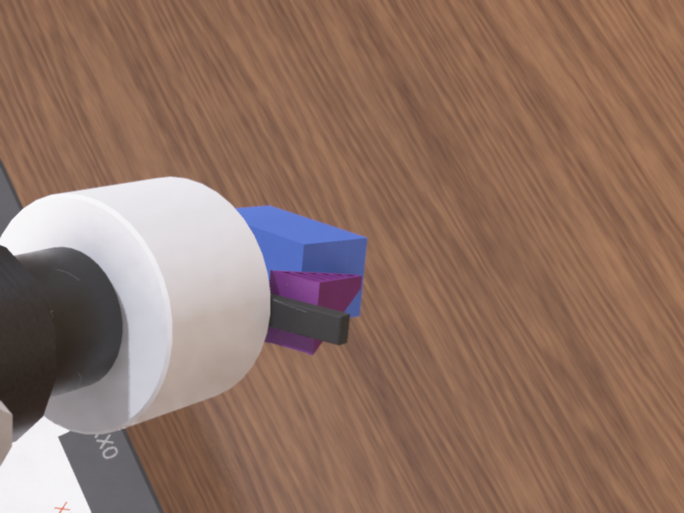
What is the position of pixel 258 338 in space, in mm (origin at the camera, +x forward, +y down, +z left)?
(527, 27, 27)

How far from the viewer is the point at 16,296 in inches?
17.52

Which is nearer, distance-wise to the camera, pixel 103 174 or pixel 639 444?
pixel 639 444

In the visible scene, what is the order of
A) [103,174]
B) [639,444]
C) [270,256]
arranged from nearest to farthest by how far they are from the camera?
1. [270,256]
2. [639,444]
3. [103,174]

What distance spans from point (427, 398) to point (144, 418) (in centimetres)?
95.1

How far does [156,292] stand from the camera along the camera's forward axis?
485 millimetres

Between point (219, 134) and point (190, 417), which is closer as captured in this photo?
point (190, 417)

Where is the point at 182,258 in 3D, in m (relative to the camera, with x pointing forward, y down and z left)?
(0.495, 0.001, 0.049)

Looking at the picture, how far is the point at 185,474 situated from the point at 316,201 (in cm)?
29.3

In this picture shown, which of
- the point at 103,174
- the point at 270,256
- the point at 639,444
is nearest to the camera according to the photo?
the point at 270,256

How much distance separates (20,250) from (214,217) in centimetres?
6.3

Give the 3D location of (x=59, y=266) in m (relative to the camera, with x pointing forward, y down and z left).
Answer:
(0.481, 0.003, 0.085)

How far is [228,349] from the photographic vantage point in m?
0.514

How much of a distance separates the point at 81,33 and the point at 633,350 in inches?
24.58

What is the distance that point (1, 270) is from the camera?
448 millimetres

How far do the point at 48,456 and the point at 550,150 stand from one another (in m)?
0.903

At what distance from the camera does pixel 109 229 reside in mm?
492

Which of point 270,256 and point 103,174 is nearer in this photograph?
point 270,256

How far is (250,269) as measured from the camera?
0.520 meters

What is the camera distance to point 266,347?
1460mm

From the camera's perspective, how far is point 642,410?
144.0 centimetres

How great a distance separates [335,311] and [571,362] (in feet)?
3.163

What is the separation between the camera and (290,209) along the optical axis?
4.982 feet
